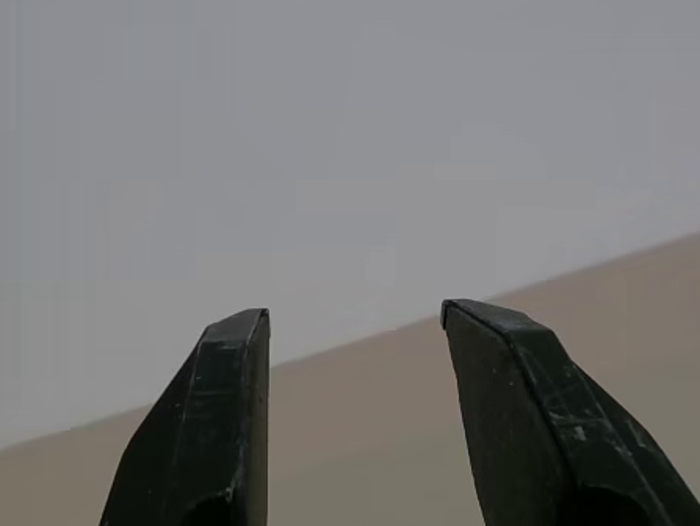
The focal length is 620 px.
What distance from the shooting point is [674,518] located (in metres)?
0.07

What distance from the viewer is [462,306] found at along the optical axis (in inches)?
3.91

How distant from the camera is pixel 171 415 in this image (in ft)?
0.22

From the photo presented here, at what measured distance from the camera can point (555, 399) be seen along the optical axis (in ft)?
0.23

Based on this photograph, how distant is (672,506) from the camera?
6.6 cm

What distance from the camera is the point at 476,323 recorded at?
9.1 centimetres

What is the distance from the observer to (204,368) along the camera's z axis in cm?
7.4
